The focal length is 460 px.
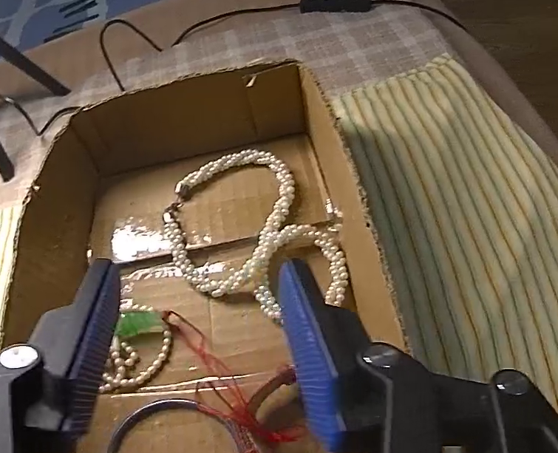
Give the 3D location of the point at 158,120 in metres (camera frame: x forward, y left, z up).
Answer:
(0.281, 0.077, 0.068)

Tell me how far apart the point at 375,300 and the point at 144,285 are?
0.137 meters

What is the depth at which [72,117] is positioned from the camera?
0.882 feet

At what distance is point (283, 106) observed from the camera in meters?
0.285

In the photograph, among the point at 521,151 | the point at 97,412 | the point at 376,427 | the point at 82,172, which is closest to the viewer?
the point at 376,427

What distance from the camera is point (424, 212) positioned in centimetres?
25.9

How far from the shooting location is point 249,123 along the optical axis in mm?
292

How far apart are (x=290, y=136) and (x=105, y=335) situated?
0.749 feet

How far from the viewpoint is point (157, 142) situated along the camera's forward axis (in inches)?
11.50

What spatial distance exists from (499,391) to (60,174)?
0.877ft

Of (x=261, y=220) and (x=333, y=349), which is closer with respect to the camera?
(x=333, y=349)

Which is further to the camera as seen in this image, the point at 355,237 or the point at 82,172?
the point at 82,172

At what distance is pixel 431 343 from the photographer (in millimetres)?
218

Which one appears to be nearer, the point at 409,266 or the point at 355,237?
the point at 355,237

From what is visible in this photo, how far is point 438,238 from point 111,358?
0.193 metres

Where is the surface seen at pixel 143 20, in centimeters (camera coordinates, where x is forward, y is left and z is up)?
(44.8, 14.6, 22.6)

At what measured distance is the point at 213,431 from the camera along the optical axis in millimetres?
209

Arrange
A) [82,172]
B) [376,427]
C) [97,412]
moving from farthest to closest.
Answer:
[82,172] > [97,412] > [376,427]

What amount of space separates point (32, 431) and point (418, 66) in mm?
336

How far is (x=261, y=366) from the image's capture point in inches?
8.90

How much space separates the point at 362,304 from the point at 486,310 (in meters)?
0.069

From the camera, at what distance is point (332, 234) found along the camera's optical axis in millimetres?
256

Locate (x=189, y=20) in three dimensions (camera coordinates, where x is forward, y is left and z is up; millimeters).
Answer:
(430, 89, 212)
